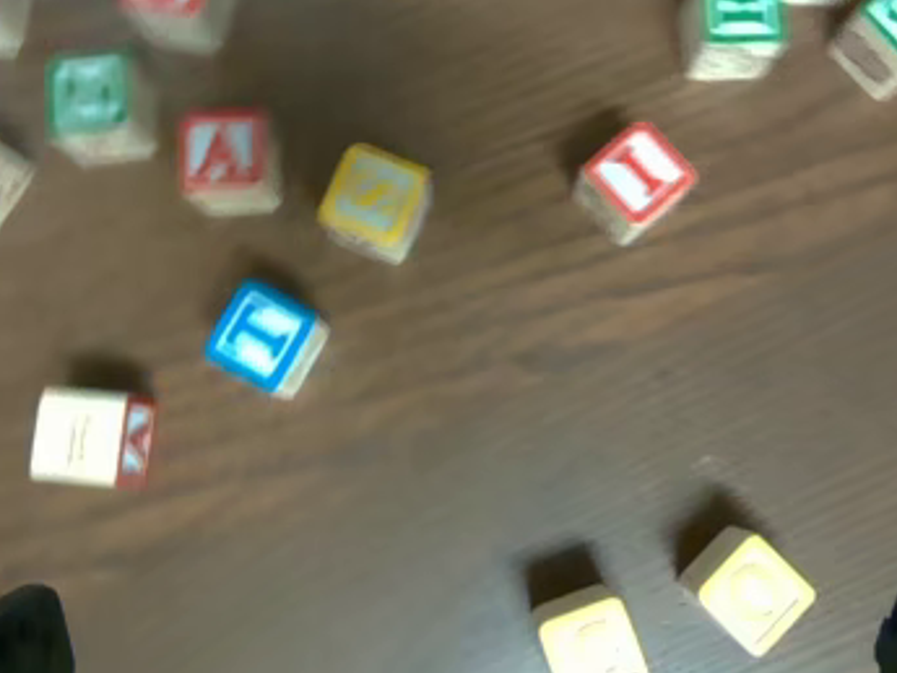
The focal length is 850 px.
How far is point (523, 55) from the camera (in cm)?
34.1
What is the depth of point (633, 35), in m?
0.342
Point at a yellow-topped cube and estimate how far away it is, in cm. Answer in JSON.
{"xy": [375, 201], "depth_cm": 30.2}
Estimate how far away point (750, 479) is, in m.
0.317
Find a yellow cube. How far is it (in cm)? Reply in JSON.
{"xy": [591, 643], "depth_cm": 28.1}
